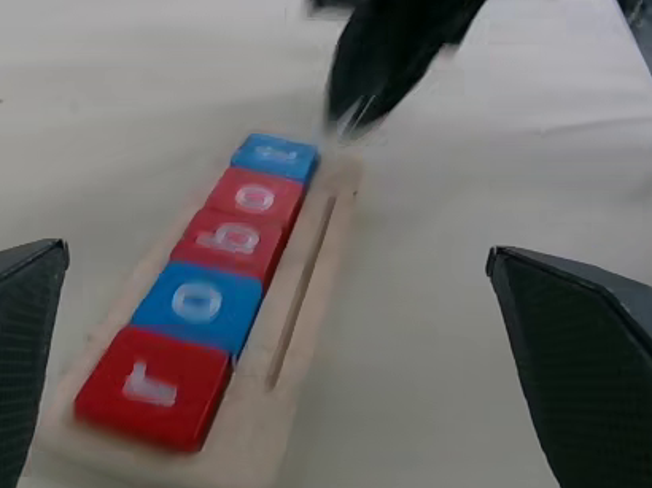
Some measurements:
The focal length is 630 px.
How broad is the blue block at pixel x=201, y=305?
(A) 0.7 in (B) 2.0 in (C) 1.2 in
(C)
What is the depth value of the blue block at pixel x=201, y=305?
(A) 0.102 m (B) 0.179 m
(B)
